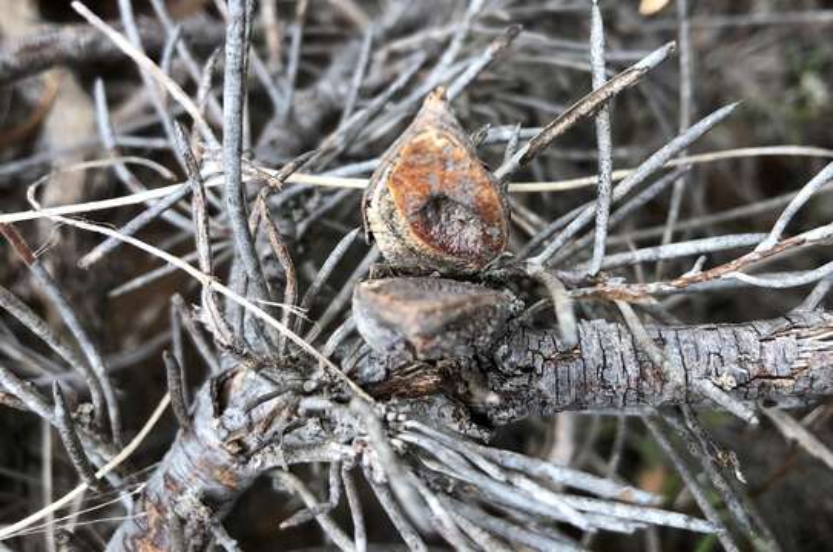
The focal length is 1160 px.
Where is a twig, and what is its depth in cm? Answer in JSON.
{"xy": [635, 178], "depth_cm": 15.7}
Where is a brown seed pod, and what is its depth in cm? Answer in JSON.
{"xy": [436, 197], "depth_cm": 14.1}
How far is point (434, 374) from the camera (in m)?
0.147
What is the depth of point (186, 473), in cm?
16.5
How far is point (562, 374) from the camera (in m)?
0.155
